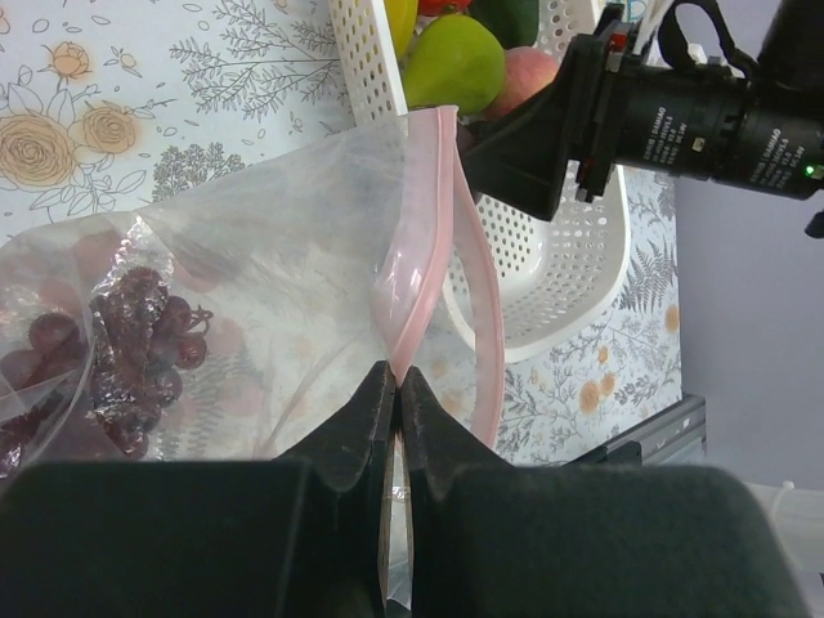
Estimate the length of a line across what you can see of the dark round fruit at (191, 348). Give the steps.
True span ≈ 2.1 cm
Opposite edges: (191, 336), (191, 368)
Apparent span = 368 - 336 = 32 px
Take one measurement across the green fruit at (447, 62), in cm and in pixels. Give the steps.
True span ≈ 7.3 cm
Opposite edges: (409, 58), (504, 69)
Apparent span = √((504 - 409)² + (69 - 58)²) = 96 px
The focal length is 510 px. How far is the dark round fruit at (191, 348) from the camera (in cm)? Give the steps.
Depth = focal length × true span / apparent span = 510 × 2.1 / 32 = 33.5 cm
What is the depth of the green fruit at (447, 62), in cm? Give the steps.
Depth = focal length × true span / apparent span = 510 × 7.3 / 96 = 38.8 cm
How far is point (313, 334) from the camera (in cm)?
36.1
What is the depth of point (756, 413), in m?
0.715
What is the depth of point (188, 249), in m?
0.319
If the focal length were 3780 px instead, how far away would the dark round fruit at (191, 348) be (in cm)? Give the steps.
Depth = focal length × true span / apparent span = 3780 × 2.1 / 32 = 248.1 cm
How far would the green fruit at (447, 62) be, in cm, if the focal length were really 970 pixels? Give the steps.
Depth = focal length × true span / apparent span = 970 × 7.3 / 96 = 73.8 cm
